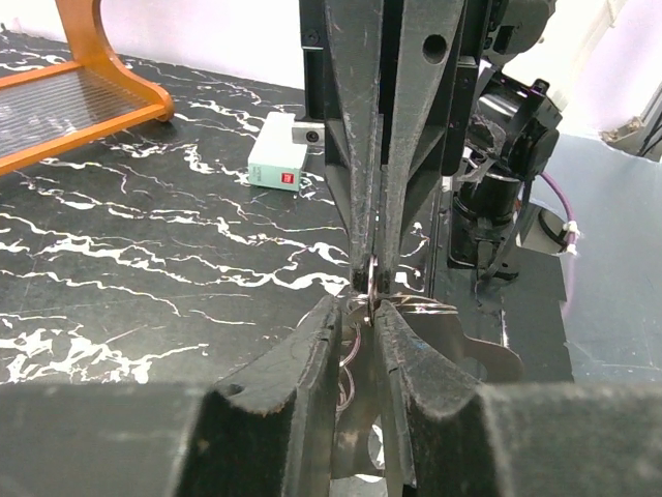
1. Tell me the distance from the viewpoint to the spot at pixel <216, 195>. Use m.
0.476 meters
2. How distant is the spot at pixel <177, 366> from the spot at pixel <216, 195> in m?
0.204 meters
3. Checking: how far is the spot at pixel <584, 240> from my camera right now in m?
0.473 meters
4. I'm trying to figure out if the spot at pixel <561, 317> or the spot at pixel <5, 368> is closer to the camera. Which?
the spot at pixel <5, 368>
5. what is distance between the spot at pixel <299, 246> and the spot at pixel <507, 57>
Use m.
0.240 meters
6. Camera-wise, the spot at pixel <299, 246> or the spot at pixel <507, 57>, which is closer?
the spot at pixel <507, 57>
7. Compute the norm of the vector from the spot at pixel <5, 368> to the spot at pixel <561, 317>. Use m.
0.434 meters
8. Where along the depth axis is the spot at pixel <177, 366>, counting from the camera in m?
0.327 meters
